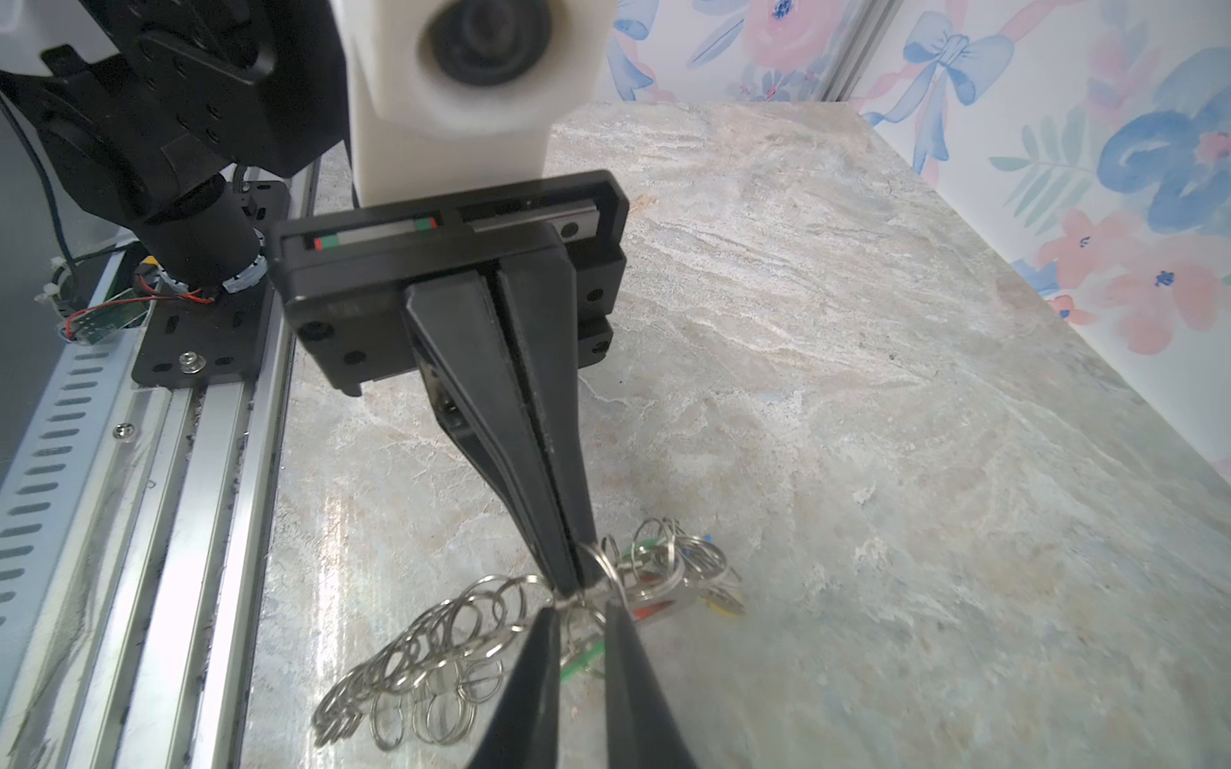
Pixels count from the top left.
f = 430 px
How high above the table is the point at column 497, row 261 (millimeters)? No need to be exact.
187 millimetres
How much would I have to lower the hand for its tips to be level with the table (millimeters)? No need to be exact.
162 millimetres
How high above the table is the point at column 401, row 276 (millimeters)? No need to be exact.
188 millimetres
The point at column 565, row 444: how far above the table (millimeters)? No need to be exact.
171 millimetres
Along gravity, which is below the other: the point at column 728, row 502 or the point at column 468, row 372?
the point at column 728, row 502
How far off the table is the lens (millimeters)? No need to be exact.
268 millimetres
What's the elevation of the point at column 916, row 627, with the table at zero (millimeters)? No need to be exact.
0 millimetres
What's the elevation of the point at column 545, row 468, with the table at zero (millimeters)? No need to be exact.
167 millimetres
